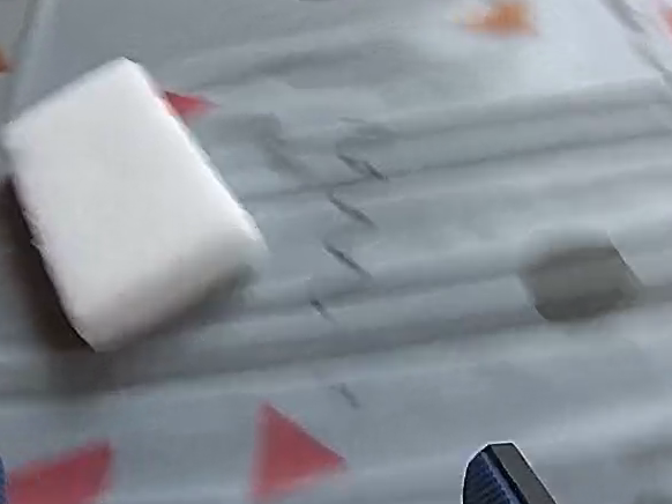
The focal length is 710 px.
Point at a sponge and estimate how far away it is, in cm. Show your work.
Pixel: (129, 202)
Endpoints: (35, 249), (205, 154)
Apparent size = sqrt((205 - 35)**2 + (249 - 154)**2) = 195 px
Actual size ~ 5.9 cm
Distance from the camera = focal length * actual size / apparent size = 710 * 5.9 / 195 = 21.5 cm
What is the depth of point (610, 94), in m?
0.20
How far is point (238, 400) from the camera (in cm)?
18.6
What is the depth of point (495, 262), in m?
0.19
